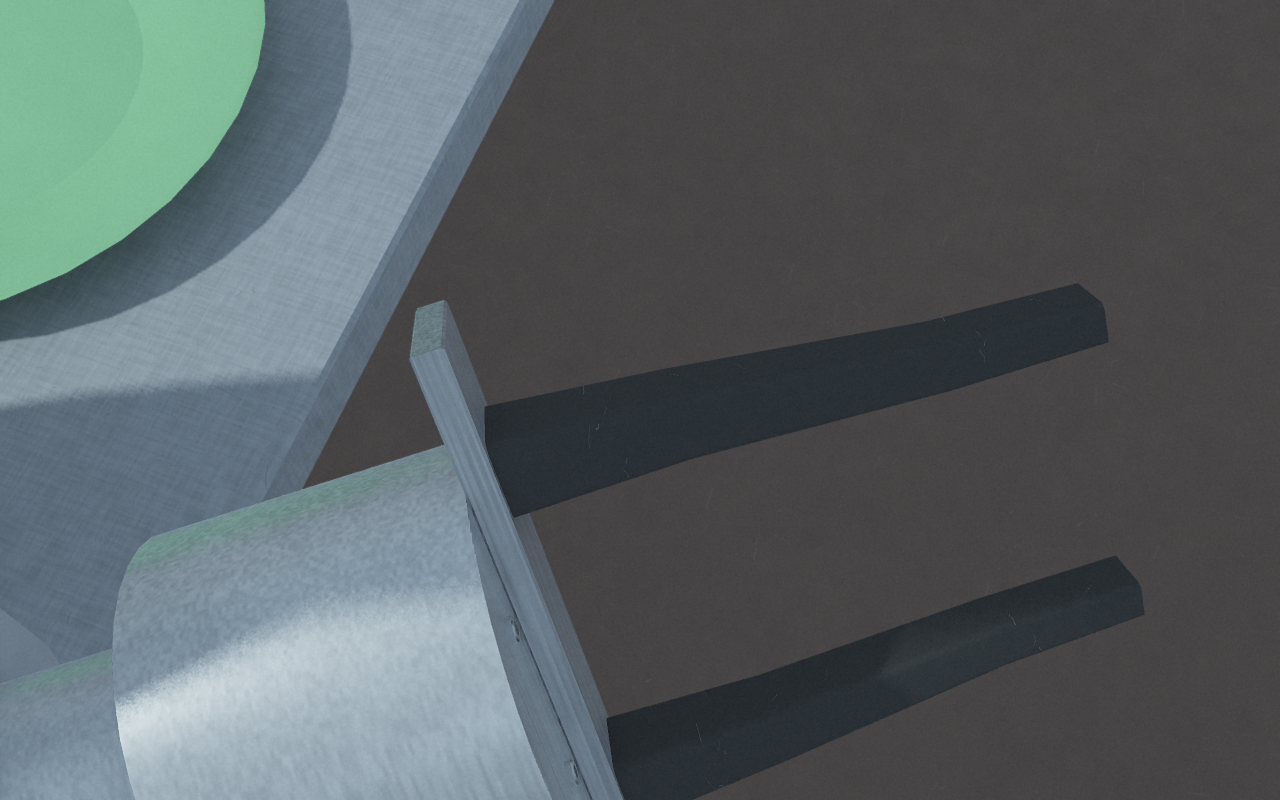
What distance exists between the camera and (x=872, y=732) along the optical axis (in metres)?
1.29

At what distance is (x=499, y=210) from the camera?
1563 millimetres

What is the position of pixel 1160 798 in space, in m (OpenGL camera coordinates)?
(0.520, -0.398, -1.264)

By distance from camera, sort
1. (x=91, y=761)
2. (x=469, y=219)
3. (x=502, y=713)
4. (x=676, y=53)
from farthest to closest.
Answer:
(x=676, y=53)
(x=469, y=219)
(x=91, y=761)
(x=502, y=713)

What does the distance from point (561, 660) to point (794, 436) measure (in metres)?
1.21

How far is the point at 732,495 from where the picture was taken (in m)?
1.40

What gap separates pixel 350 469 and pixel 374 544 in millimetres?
1227

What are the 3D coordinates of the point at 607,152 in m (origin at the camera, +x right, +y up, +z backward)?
(-0.041, 0.314, -1.603)

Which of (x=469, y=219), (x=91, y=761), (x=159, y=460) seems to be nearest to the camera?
(x=91, y=761)

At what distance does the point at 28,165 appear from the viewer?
0.46 m

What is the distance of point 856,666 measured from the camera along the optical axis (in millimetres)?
254

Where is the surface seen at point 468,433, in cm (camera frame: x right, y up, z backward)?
(-2.9, -0.6, -21.2)

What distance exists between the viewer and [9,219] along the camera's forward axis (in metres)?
0.45

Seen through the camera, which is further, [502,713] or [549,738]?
[549,738]

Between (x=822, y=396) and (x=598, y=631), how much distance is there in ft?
3.74

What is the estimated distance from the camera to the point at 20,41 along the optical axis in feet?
1.58

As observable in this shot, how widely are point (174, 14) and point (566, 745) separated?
1.187 feet

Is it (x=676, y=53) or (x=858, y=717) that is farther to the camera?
(x=676, y=53)

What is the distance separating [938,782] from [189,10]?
3.478ft

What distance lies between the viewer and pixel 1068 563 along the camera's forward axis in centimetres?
137.1

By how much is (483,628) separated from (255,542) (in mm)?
47

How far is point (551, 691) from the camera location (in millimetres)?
237
